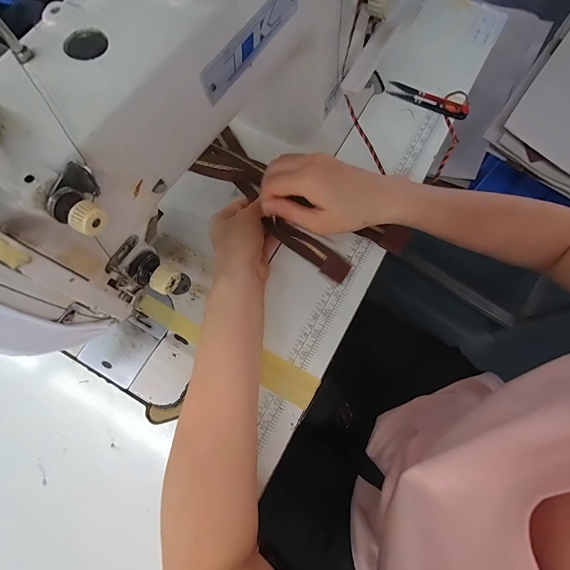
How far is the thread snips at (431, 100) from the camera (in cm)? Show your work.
Edge pixels: (388, 83), (469, 107)
Actual size ≈ 10.7 cm
Apparent size = √((469 - 388)² + (107 - 83)²) = 84 px
Focal length ≈ 340 px
Distance from the camera = focal length · actual size / apparent size = 340 · 10.7 / 84 = 43.3 cm
